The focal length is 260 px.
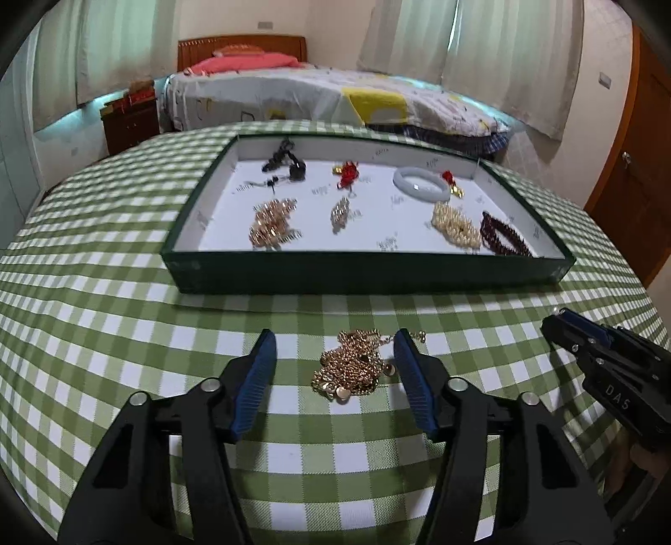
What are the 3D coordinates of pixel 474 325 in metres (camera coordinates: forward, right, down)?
(0.151, 0.091, 0.037)

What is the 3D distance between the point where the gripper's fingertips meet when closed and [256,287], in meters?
0.055

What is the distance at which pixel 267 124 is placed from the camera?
0.399 m

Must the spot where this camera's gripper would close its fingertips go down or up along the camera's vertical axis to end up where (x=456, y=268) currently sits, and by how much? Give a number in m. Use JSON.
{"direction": "up", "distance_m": 0.036}

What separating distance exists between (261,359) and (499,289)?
181 millimetres

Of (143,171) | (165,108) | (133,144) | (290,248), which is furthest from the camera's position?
(165,108)

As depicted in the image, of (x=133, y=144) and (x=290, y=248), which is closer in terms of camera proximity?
(x=290, y=248)

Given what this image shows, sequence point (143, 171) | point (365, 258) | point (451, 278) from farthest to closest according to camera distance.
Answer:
point (143, 171) > point (451, 278) > point (365, 258)

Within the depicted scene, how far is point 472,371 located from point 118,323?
219mm

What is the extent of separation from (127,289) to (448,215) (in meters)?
0.265

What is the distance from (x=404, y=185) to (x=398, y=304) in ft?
0.505

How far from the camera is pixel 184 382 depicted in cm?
10.5

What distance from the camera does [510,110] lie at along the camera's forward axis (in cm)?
111.2

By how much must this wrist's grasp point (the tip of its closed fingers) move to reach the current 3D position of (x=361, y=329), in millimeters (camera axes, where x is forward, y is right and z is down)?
(12, 15, -2)

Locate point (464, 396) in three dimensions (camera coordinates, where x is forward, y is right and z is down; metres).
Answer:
(0.066, 0.040, 0.039)

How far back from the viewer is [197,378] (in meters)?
0.109

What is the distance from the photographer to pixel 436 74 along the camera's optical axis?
1.352m

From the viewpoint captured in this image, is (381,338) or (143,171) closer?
(381,338)

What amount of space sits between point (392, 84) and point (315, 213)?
1.116 m

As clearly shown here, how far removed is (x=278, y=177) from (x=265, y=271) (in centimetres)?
15.6

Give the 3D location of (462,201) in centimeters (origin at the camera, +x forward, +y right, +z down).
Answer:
(27.4, 15.0, -8.3)

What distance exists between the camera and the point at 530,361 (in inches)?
5.24

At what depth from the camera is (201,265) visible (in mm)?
128

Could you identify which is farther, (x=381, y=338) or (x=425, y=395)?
(x=381, y=338)

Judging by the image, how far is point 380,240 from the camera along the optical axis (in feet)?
0.650

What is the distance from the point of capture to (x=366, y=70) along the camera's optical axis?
169.4cm

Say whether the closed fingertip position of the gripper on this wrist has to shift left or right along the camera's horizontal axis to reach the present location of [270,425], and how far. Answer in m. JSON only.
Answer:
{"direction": "left", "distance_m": 0.030}
